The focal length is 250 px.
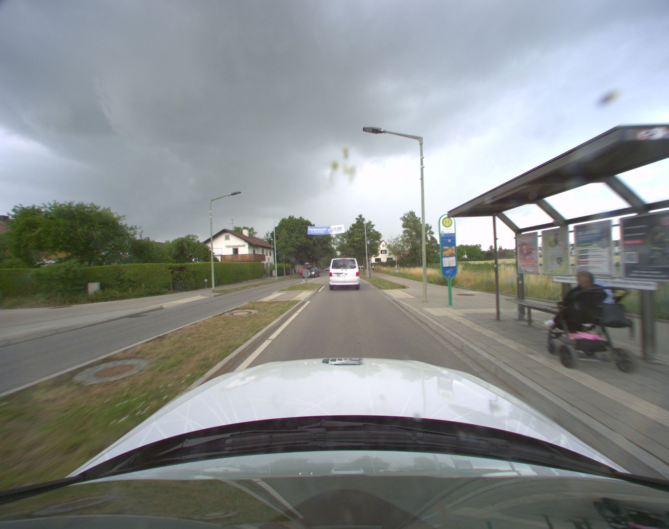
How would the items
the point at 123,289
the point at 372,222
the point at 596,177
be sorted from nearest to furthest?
the point at 596,177 → the point at 123,289 → the point at 372,222

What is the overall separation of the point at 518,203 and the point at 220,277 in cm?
2225

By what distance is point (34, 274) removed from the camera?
47.9 feet

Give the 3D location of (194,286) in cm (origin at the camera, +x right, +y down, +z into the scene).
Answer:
(-1066, 173, 1849)

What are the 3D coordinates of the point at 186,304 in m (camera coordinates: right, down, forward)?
(-7.36, 1.98, 12.10)

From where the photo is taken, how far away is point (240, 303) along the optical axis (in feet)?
37.9

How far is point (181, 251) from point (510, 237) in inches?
1320

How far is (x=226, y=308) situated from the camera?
397 inches

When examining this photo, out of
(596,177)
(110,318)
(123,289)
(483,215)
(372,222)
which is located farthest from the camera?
(372,222)

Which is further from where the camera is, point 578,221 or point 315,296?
point 315,296

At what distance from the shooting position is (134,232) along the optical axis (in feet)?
67.7

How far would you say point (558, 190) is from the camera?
13.9 feet

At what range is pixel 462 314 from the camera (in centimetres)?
665

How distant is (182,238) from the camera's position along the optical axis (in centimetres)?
2819

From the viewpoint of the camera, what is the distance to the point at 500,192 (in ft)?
12.7

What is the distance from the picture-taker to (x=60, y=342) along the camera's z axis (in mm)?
5921

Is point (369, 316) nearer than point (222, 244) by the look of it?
Yes

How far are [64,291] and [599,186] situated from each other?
860 inches

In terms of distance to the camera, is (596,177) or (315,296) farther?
(315,296)

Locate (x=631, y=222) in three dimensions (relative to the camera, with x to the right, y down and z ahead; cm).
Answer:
(406, -56, 348)

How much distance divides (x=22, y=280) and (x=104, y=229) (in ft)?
15.8

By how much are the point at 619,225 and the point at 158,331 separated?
954 cm

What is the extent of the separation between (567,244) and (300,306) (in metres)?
7.71
